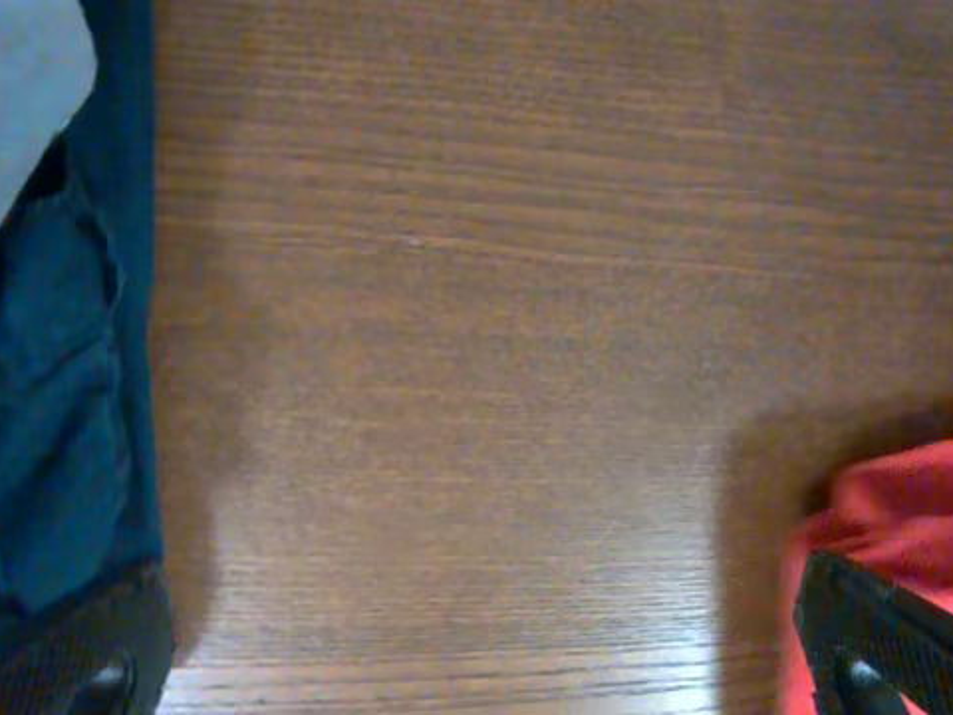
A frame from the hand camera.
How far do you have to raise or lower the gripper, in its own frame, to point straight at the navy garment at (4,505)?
Down: 1.4 inches.
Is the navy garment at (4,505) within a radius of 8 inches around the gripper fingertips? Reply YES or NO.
YES.
